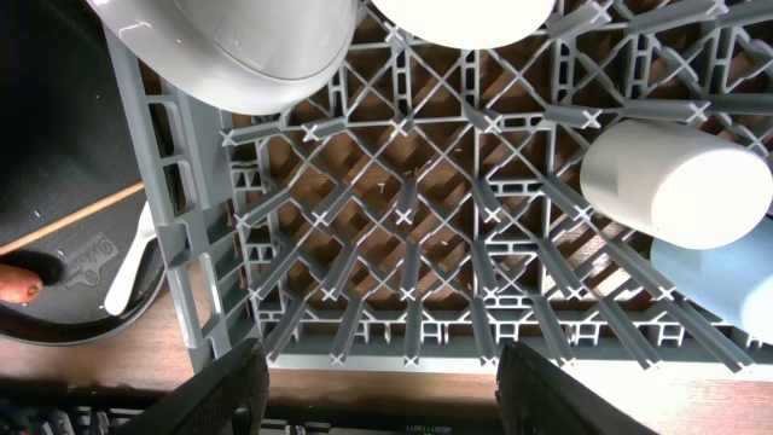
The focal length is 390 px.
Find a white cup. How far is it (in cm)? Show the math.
Location: (672, 180)
Edges: (656, 237), (696, 131)
Size in pixels = √((696 − 656)² + (237 − 131)²) = 113 px
True size ≈ 5.8 cm
Depth = focal length × true size / size in pixels = 390 × 5.8 / 113 = 20.0 cm
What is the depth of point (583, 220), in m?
0.291
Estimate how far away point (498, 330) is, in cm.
32.1
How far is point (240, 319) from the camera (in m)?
0.335
